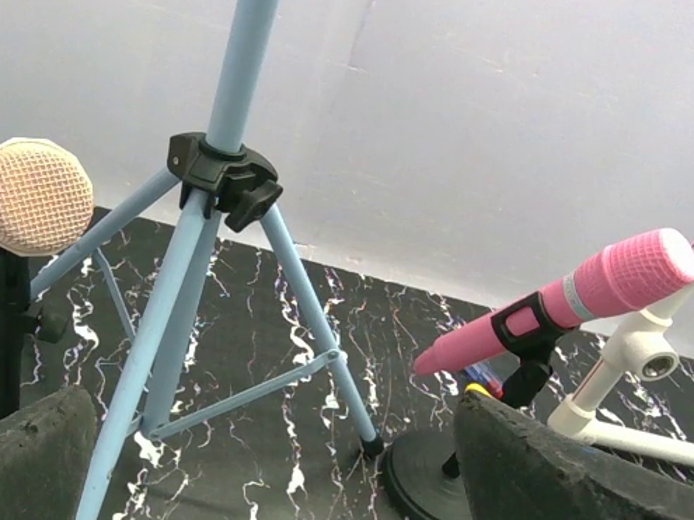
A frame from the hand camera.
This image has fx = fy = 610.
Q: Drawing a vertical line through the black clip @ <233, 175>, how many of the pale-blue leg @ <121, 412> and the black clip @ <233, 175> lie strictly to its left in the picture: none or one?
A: one
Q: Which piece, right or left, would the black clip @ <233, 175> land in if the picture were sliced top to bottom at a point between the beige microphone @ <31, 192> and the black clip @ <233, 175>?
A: right
